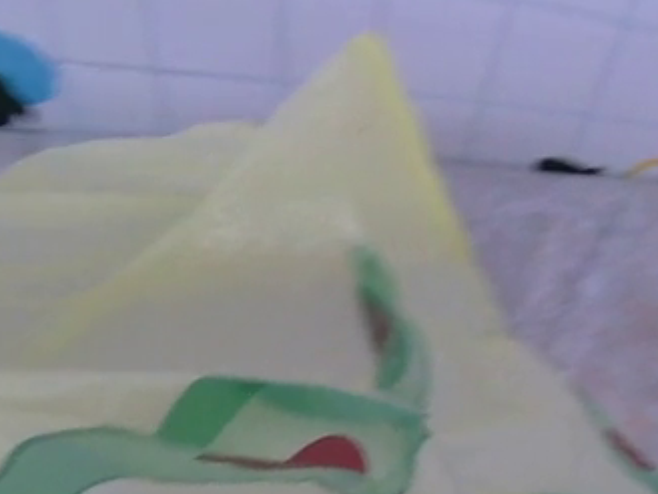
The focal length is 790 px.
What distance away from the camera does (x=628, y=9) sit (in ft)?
1.513

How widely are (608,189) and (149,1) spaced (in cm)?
31.4

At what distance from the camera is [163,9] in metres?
0.499

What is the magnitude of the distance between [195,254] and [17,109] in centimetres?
38.5

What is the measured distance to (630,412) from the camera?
0.421 metres

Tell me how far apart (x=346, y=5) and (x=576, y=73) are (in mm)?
152

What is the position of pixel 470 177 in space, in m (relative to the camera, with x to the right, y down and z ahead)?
(0.096, -0.047, 0.535)

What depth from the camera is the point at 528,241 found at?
50.0cm

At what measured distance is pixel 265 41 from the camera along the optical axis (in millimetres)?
508

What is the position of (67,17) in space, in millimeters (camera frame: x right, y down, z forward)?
(-153, -135, 511)

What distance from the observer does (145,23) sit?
0.508m

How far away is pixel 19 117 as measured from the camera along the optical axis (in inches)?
22.69

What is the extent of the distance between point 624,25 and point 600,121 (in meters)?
0.077

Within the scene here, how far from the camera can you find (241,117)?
558mm

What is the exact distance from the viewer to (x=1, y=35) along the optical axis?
20.71 inches

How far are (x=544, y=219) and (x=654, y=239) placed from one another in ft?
0.248

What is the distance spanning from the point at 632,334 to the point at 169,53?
33.6cm

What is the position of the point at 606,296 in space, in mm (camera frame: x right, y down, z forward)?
(173, 30, 473)
